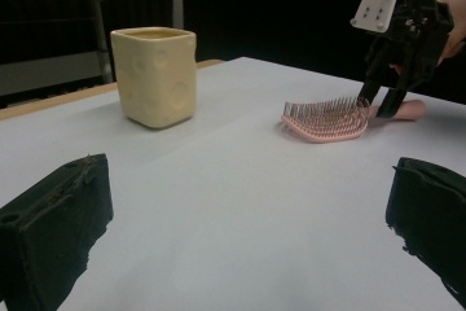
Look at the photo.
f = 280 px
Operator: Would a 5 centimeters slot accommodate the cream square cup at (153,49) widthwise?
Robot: no
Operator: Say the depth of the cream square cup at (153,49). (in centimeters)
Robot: Its depth is about 30.3 centimeters.
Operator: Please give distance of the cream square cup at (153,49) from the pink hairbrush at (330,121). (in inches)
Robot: Estimated: 9.3 inches.
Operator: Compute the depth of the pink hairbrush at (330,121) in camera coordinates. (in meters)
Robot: Maybe 0.369 meters.
